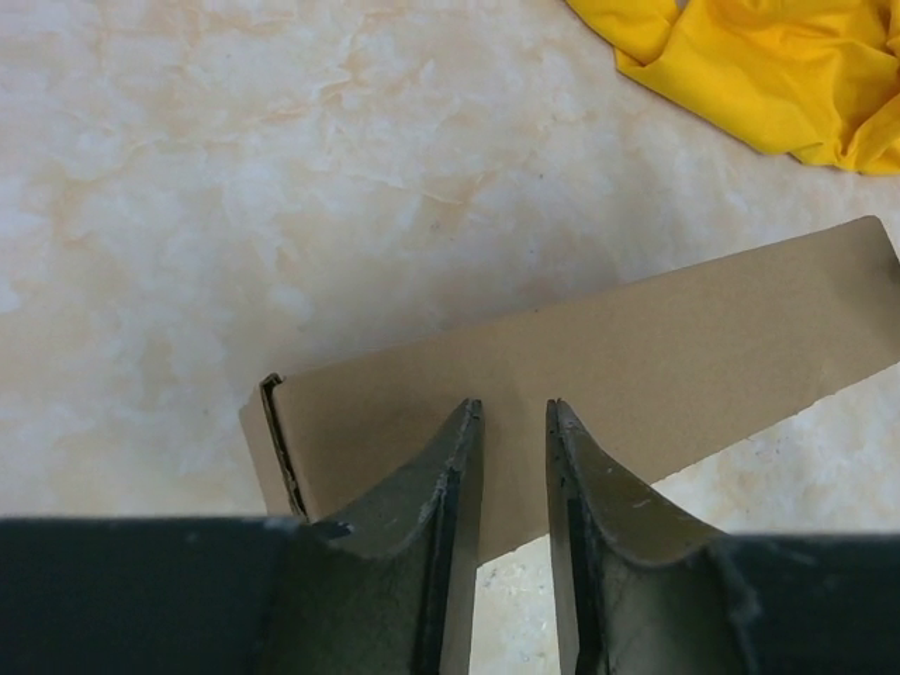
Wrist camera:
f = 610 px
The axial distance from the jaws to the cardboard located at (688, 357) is 1.6 in.
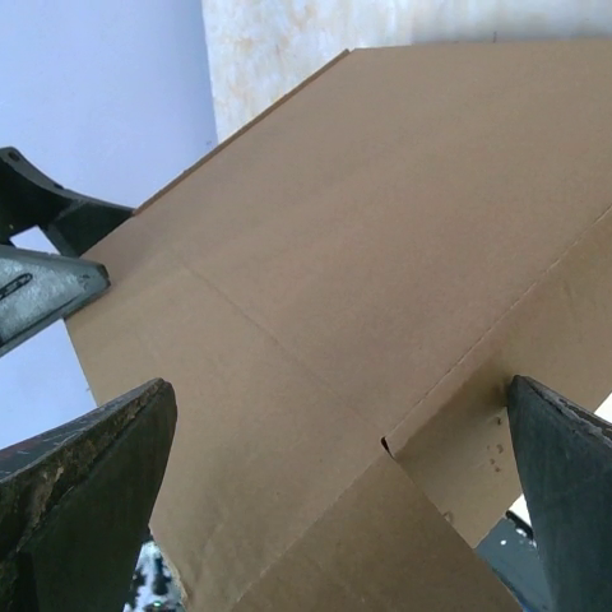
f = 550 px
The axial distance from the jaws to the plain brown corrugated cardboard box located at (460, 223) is 2.1 in.
